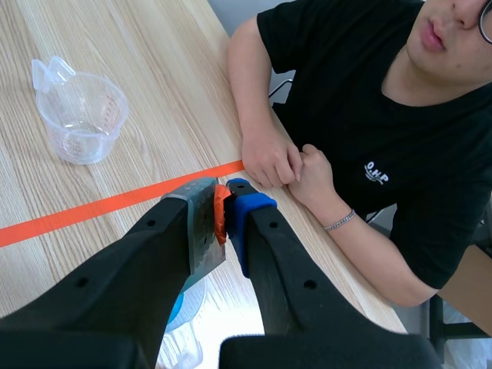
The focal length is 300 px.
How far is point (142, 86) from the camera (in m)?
0.502
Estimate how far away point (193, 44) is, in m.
0.611
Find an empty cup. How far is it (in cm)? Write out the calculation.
Pixel: (79, 115)
Edge pixels: (53, 149), (86, 73)
Span in the image = sqrt((86 - 53)^2 + (149 - 73)^2) = 83 px
Actual span ≈ 10.1 cm
Distance from the camera = focal length * actual span / span in the image = 300 * 10.1 / 83 = 36.5 cm
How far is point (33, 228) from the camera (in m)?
0.336
